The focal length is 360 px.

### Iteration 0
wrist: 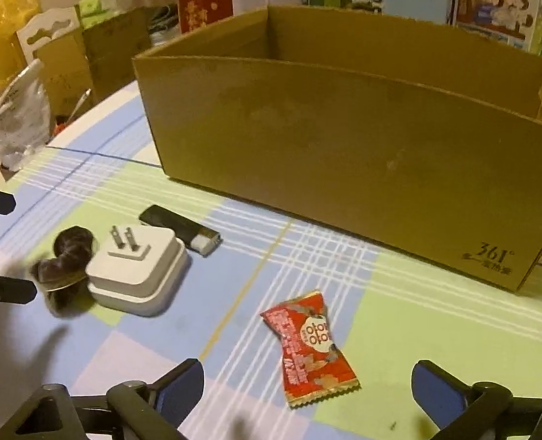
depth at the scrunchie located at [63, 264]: 9.0 inches.

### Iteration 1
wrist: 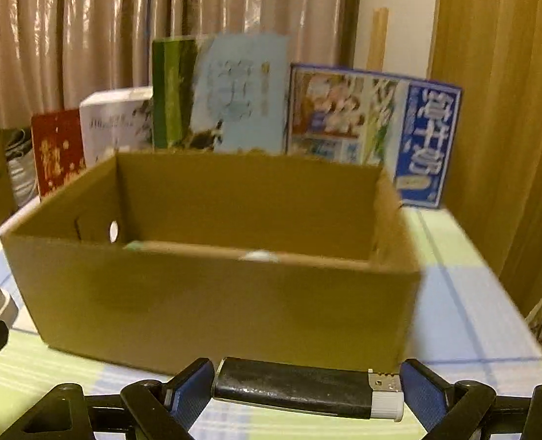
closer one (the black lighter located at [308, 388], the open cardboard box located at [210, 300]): The black lighter.
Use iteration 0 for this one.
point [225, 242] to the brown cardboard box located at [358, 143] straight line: 5.0 inches.
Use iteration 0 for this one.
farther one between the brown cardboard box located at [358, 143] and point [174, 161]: Point [174, 161].
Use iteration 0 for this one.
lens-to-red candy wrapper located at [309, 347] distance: 7.6 inches.
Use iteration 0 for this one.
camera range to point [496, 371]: 7.0 inches.
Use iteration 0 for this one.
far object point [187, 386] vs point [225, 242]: Point [225, 242].
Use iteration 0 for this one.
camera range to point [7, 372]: 8.0 inches.
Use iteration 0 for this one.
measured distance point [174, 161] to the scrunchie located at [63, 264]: 5.7 inches.
